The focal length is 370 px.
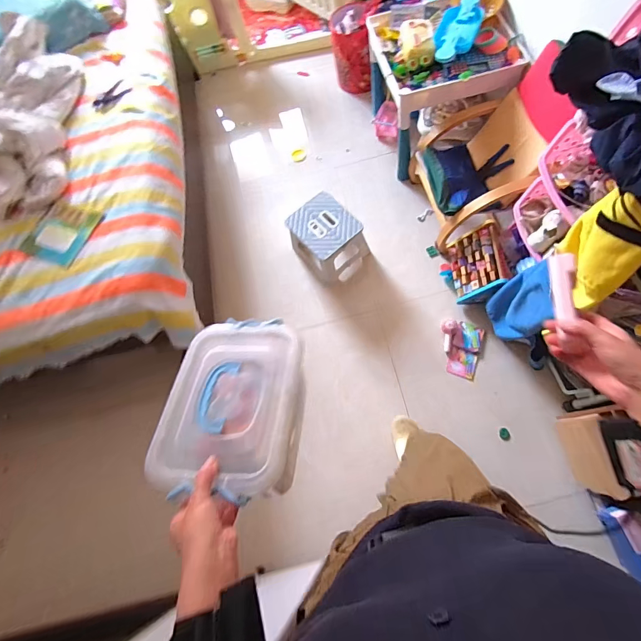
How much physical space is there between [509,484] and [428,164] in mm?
1204

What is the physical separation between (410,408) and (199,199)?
4.043 feet

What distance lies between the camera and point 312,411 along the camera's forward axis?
59.37 inches

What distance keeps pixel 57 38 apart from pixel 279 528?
216.5 centimetres

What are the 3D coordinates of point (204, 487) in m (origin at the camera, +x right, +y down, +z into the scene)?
(-0.143, 0.208, 0.507)

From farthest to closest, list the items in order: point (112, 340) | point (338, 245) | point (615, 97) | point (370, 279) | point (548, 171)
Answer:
point (370, 279) → point (338, 245) → point (112, 340) → point (548, 171) → point (615, 97)

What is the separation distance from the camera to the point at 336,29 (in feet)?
5.484

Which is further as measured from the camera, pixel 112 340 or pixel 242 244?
pixel 242 244

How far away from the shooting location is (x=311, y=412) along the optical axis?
150.5 cm

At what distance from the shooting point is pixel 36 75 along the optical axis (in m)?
1.428

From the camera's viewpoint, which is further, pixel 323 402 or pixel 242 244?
pixel 242 244

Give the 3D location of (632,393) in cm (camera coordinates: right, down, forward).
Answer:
(35.6, 8.2, 40.7)

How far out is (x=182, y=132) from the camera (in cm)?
154.4

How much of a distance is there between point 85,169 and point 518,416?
5.965ft

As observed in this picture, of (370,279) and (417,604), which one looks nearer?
(417,604)

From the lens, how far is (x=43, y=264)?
1.260 meters

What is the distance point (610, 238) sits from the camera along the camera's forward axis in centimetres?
69.2

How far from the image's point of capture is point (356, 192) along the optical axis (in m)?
1.770

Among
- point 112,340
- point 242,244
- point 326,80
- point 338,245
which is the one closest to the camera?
point 112,340

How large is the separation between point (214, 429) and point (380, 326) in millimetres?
1041

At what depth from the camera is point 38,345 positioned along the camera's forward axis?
125.2cm

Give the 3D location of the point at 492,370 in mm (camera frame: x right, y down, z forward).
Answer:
(657, 188, 1392)

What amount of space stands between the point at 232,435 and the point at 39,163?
1369mm
